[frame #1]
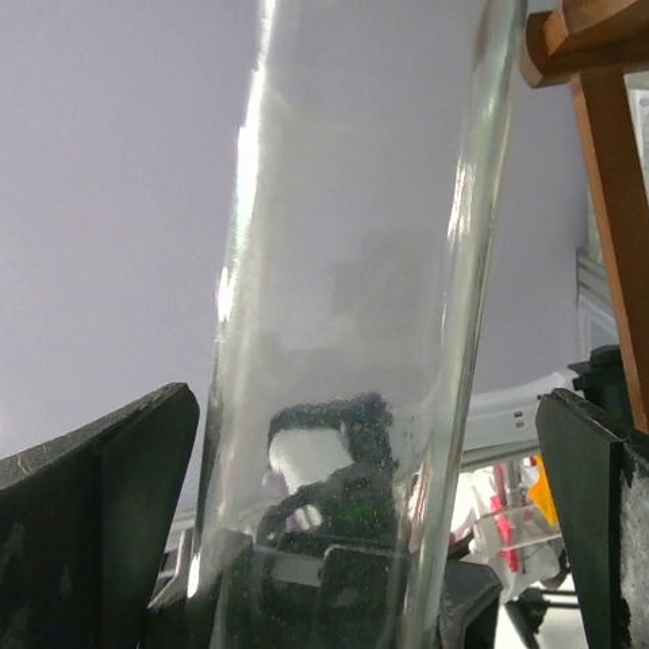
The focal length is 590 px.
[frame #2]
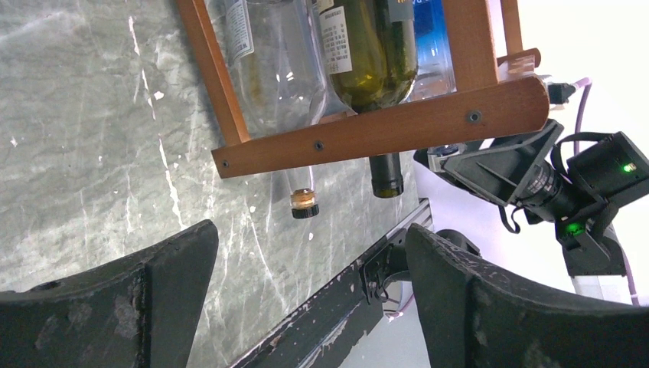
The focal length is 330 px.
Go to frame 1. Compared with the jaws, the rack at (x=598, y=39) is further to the right in the image.
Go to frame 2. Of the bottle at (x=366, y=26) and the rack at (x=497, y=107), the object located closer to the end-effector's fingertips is the rack.
